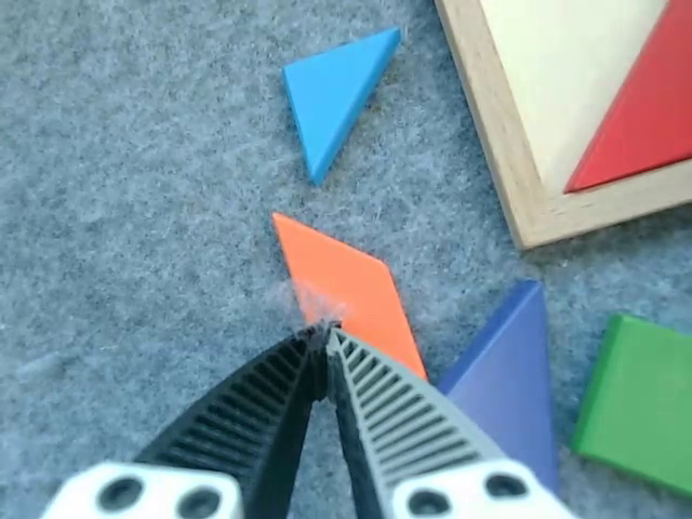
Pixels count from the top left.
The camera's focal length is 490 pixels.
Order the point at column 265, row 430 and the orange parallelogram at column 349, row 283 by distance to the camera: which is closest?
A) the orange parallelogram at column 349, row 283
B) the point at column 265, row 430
B
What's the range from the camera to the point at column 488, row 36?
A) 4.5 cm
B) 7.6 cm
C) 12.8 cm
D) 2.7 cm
C
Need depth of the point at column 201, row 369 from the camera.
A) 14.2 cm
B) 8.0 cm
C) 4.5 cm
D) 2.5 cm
A
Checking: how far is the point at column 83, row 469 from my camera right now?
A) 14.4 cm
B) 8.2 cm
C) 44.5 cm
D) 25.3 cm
A
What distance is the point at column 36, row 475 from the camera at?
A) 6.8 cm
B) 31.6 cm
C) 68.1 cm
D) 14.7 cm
D
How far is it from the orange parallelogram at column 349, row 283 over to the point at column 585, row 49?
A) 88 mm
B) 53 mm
A
